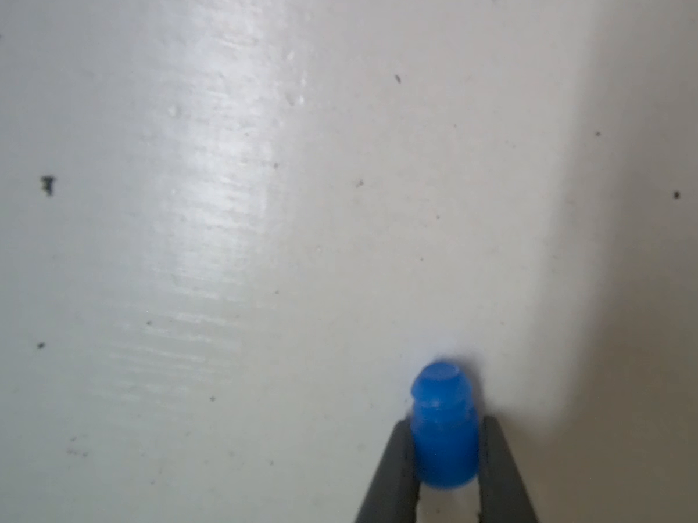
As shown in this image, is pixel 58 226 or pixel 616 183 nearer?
pixel 616 183

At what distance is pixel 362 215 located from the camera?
3.57 inches

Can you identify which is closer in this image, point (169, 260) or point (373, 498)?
point (373, 498)

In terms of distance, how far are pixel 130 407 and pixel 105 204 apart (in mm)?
47

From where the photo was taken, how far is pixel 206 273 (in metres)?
0.101

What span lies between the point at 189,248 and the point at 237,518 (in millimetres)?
70

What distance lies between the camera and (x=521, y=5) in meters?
0.072

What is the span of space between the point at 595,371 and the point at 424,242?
0.055 metres

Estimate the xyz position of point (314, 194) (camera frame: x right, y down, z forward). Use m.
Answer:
(-0.007, -0.015, 0.091)

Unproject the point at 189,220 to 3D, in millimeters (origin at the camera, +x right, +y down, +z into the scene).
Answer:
(-34, -9, 98)

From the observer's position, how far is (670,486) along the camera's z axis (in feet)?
0.321

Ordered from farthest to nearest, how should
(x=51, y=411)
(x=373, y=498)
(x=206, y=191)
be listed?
1. (x=51, y=411)
2. (x=206, y=191)
3. (x=373, y=498)

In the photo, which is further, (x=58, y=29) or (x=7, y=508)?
(x=7, y=508)

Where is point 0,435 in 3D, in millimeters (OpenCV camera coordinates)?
(-82, 39, 122)

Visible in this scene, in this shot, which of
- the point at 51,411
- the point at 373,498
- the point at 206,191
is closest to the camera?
the point at 373,498

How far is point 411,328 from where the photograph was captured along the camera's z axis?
0.318ft

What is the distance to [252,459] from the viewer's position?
11.4cm

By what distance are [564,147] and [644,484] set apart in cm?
9.1

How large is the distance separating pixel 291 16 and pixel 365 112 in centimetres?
2.3

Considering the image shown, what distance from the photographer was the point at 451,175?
0.277 feet

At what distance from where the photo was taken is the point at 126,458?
119 mm

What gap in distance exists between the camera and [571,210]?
0.082 m
